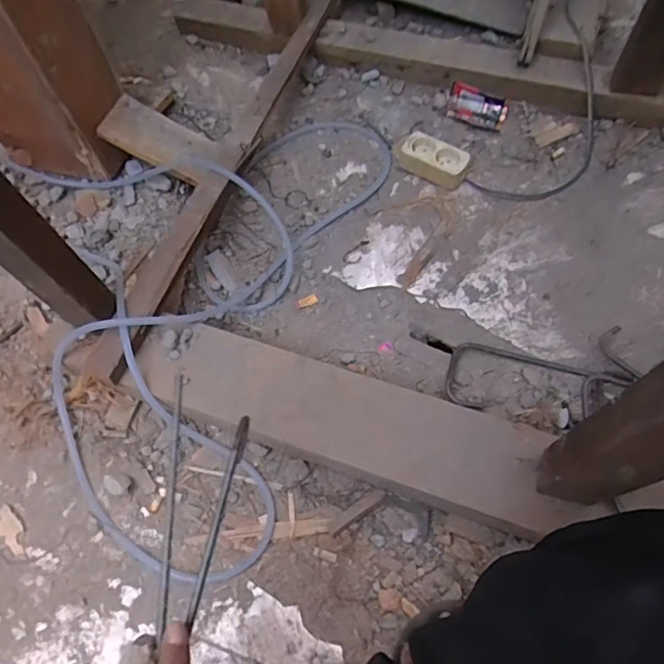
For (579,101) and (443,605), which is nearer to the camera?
(443,605)

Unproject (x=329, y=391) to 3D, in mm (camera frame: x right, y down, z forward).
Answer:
(-3, 75, 657)

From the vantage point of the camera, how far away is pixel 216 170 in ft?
2.592

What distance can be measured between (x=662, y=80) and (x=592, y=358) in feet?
1.530

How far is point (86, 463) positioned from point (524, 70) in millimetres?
926

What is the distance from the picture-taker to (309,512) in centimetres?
66.1

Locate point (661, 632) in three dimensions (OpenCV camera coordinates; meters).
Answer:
(0.178, 0.162, 0.283)

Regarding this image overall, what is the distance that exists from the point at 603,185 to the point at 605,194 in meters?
0.019

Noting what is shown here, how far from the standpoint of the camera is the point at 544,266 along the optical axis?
78.3cm

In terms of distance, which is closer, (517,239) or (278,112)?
(517,239)

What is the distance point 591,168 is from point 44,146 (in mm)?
912

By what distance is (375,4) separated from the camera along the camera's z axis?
1058mm

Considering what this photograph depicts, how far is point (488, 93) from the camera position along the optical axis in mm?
922

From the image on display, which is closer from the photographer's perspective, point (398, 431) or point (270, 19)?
point (398, 431)

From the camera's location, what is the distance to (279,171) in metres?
0.898

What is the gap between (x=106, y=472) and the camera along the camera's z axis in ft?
2.268

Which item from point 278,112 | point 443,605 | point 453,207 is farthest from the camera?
point 278,112

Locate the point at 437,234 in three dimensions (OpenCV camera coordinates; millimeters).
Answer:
(165, -153, 820)

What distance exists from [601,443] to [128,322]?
55.3 cm

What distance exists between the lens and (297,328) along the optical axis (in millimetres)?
782

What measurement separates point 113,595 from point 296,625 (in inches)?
8.83

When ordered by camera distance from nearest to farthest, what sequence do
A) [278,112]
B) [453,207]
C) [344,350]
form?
[344,350]
[453,207]
[278,112]

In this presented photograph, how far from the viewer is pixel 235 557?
0.646m
